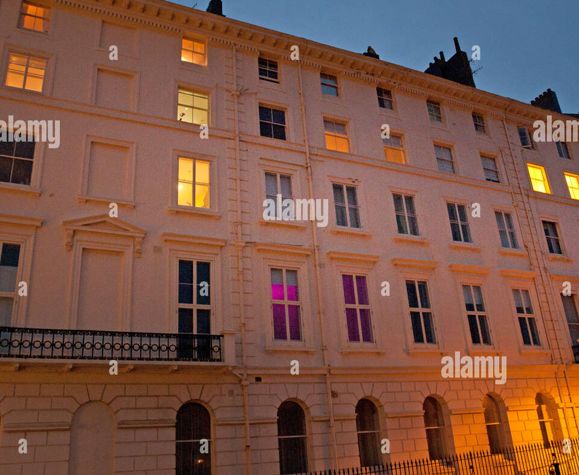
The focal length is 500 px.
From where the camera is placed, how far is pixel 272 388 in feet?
54.3

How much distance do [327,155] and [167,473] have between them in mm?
13372

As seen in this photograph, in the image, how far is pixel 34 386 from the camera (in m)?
13.6

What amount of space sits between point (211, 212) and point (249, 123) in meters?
4.68

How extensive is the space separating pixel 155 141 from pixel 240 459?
11.2 metres

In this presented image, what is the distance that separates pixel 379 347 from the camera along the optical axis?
1888cm

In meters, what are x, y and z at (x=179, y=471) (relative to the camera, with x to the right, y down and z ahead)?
(-3.24, 6.91, 14.83)

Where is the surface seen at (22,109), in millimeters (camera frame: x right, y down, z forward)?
(-8829, -4220, 16687)

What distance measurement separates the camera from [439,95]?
25824mm

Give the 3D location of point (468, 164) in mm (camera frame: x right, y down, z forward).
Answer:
(9004, -3655, 25124)

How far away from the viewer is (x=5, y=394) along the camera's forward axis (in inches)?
524

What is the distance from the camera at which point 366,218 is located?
20871 millimetres

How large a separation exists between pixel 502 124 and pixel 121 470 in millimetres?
24840

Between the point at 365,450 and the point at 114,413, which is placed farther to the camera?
the point at 365,450

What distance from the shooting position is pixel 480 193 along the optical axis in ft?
80.9

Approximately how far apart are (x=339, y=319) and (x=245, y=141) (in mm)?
7839

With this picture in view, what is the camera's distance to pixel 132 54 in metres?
19.3

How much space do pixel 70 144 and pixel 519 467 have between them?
20.2m

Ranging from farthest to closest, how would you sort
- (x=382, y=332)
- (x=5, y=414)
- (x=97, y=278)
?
(x=382, y=332) > (x=97, y=278) > (x=5, y=414)

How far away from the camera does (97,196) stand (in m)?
16.4

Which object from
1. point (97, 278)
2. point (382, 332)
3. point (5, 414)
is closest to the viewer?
point (5, 414)

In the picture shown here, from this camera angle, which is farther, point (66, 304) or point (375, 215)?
point (375, 215)

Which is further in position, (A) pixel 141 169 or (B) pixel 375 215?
(B) pixel 375 215
